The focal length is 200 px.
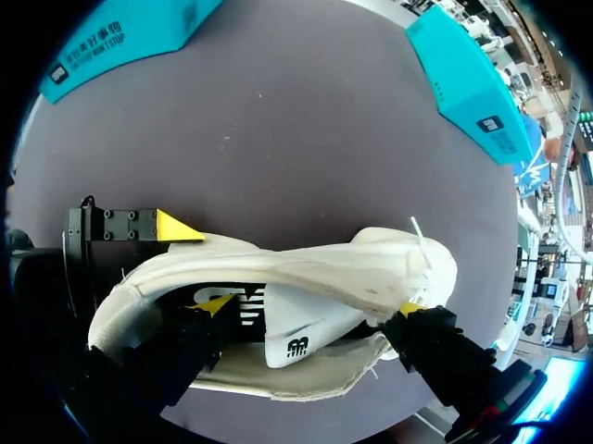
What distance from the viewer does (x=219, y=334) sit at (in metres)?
0.08

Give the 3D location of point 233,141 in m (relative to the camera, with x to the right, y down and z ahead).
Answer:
(-0.068, -0.075, 0.150)

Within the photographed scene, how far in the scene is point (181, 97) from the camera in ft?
0.43

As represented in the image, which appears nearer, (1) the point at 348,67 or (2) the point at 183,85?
(2) the point at 183,85

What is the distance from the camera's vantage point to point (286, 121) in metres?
0.17

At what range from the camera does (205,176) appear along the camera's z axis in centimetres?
14.3

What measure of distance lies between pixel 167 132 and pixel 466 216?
43.0 centimetres

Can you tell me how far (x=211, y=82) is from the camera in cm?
13.9

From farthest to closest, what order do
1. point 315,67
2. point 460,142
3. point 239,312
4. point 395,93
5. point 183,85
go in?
point 460,142 > point 395,93 > point 315,67 > point 183,85 > point 239,312

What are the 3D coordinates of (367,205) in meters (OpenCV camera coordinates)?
(0.057, -0.022, 0.190)

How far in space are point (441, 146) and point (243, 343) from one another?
353 mm

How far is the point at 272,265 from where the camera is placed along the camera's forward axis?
79 millimetres

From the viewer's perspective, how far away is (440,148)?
0.780 ft

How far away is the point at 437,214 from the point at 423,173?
6.0 cm

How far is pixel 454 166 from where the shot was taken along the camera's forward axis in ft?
0.82

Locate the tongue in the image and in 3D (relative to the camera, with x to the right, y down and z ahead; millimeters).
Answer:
[296,345], at (-7, 65, 93)

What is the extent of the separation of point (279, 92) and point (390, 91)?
16.2cm

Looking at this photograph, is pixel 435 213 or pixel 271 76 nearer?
pixel 271 76
